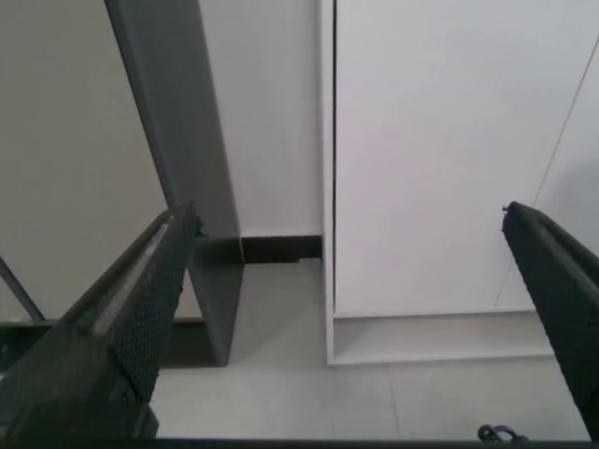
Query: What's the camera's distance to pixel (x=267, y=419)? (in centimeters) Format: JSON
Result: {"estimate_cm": 67.7}
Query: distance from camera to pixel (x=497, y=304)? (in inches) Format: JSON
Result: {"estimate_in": 24.6}
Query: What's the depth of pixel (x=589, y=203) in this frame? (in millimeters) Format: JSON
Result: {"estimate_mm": 492}
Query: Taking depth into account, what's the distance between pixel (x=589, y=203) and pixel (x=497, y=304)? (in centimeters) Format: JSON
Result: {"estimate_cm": 20.9}
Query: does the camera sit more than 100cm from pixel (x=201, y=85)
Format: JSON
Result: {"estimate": false}
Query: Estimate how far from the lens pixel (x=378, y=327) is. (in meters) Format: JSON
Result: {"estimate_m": 0.758}
